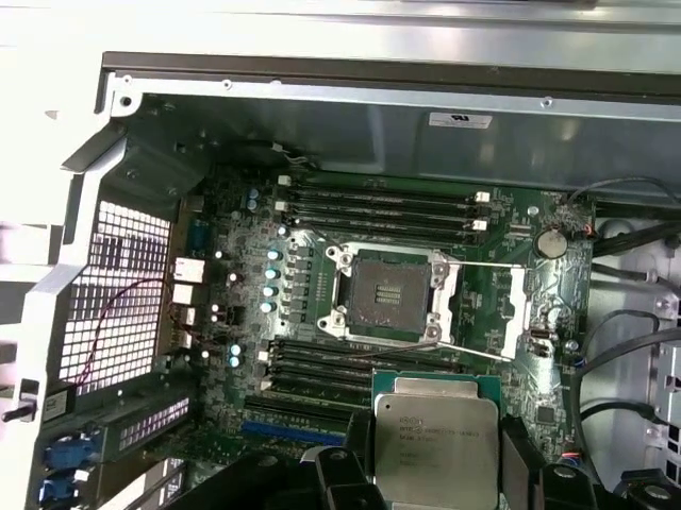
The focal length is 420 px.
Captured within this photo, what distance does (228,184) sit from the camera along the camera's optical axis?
33.5 cm

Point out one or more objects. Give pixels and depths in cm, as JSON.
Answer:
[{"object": "cpu", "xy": [436, 447], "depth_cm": 14.4}]

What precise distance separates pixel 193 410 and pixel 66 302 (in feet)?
0.521

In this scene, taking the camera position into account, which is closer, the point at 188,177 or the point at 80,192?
the point at 80,192

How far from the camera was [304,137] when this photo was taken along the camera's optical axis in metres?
0.261

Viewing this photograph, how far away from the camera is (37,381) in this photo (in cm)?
19.2

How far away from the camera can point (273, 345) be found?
0.311 m

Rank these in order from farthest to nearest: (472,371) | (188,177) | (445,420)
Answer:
1. (472,371)
2. (188,177)
3. (445,420)

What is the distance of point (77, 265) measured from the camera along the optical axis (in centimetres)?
20.8

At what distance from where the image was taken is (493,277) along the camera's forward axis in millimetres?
304

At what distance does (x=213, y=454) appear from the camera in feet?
0.881

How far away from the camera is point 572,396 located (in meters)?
0.283

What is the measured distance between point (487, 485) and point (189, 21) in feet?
0.728

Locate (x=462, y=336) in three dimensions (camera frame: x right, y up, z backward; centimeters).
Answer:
(8.9, -5.3, -30.3)

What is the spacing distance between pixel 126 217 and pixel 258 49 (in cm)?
13.6

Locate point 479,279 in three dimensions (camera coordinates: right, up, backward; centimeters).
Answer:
(10.2, -1.2, -30.5)

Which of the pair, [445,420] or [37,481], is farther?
[37,481]

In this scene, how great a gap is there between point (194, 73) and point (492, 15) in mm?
130
